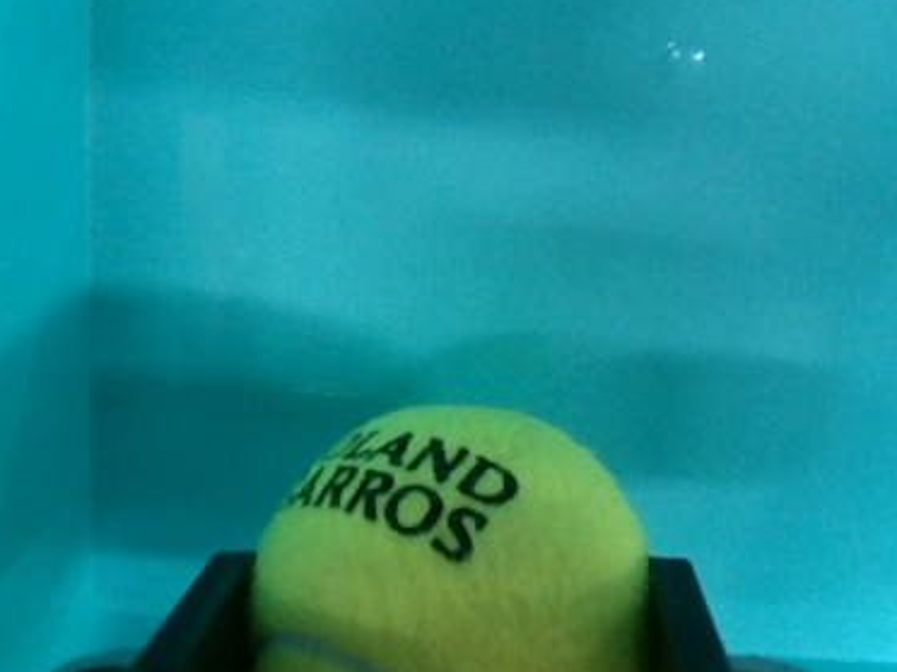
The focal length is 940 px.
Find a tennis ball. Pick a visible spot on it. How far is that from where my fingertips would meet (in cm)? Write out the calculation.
Where the fingertips would meet: pixel (458, 600), depth ~ 16.4 cm
Tennis ball: pixel (452, 588), depth ~ 12.3 cm
Ahead = object depth - fingertip depth = 12.3 - 16.4 = -4.1 cm
Right of the fingertips ~ 0.2 cm
Down from the fingertips ~ -1.6 cm
Total distance = sqrt(ahead**2 + right**2 + down**2) = sqrt((-4.1)**2 + 0.2**2 + (-1.6)**2) = 4.4 cm
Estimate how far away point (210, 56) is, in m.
0.17
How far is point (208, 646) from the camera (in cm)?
13.2
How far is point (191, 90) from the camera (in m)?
0.17
